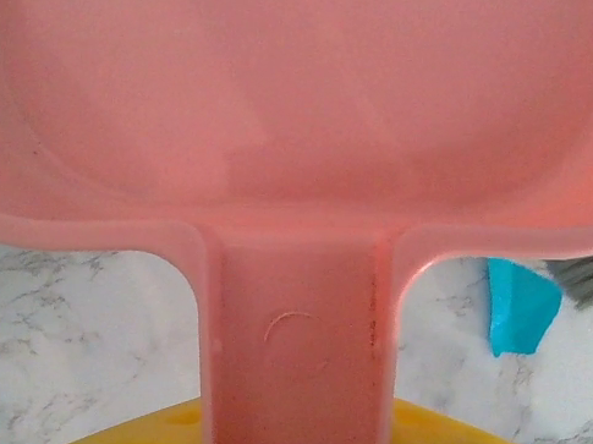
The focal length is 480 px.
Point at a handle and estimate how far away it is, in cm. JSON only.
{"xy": [298, 341], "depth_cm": 6.0}
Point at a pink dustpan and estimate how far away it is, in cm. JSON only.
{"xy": [303, 140], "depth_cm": 9.4}
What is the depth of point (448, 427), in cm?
7.3
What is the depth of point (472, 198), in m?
0.094
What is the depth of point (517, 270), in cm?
35.5
